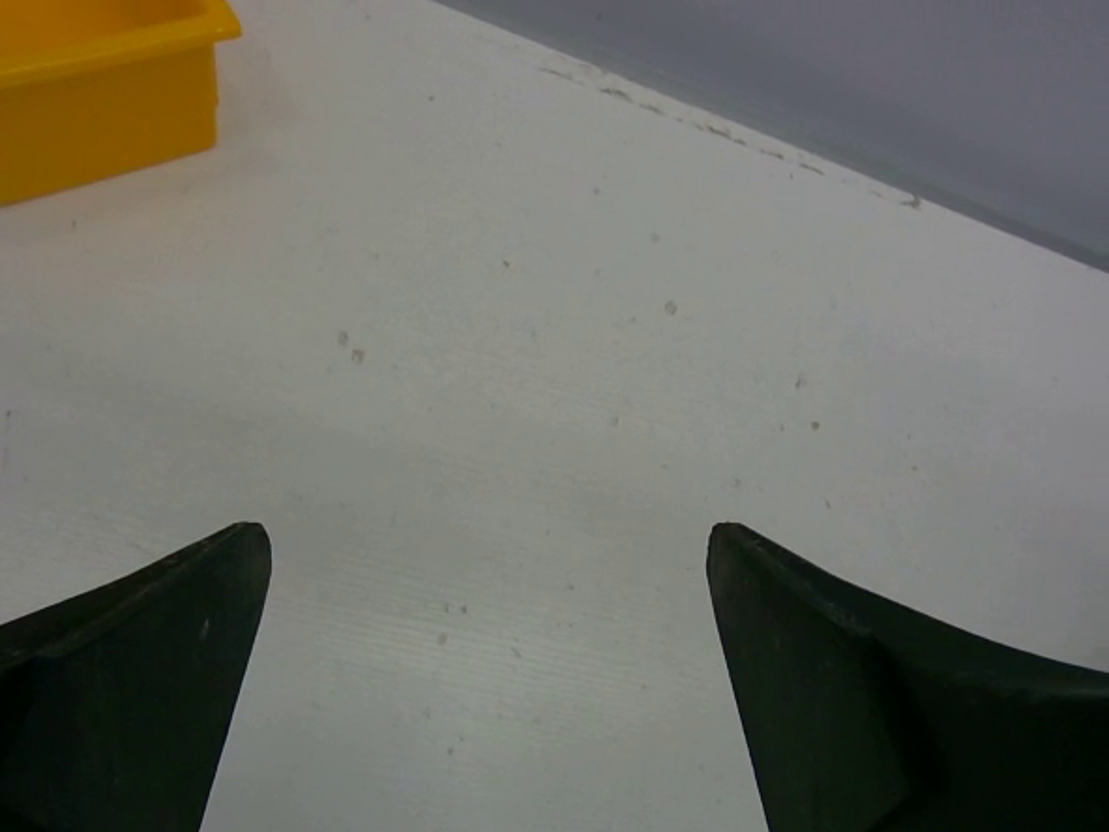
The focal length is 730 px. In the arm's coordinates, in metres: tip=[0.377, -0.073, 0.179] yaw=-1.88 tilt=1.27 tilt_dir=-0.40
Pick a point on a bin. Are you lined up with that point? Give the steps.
Bin: pixel (45, 96)
Where the gripper would land if lowered straight down: (371, 678)
Offset right in the picture ≈ -0.155 m
Offset up in the picture ≈ 0.208 m
Picture right, in the arm's axes = (cos(yaw), sin(yaw)) = (cos(-1.88), sin(-1.88)) = (-0.304, -0.953)
Picture up, in the arm's axes = (-sin(yaw), cos(yaw)) = (0.953, -0.304)
Move = offset right × picture right + offset up × picture up = -0.155 × (-0.304, -0.953) + 0.208 × (0.953, -0.304) = (0.245, 0.084) m
Goal = tip + move = (0.377, -0.073) + (0.245, 0.084) = (0.622, 0.011) m
Length of the move = √(0.245² + 0.084²) = 0.259 m
Lined up (within 0.02 m)? 0.259 ≥ 0.02, so no
